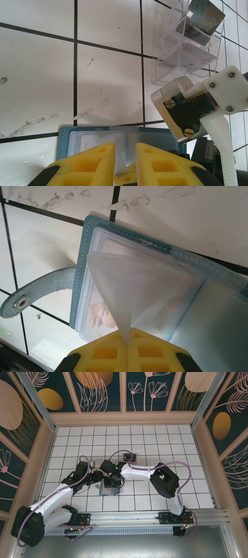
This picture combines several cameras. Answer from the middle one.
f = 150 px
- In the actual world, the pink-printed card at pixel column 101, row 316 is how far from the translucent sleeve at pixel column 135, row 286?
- It comes to 1.7in.
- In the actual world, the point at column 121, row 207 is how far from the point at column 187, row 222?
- It comes to 1.5in.
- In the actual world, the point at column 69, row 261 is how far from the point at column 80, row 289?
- It comes to 1.0in.
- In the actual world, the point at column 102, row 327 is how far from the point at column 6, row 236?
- It comes to 4.8in.
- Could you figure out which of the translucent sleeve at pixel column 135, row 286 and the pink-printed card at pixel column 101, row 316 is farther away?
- Looks like the pink-printed card.
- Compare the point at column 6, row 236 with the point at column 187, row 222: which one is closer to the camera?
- the point at column 187, row 222
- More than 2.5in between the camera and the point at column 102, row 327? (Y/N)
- Y
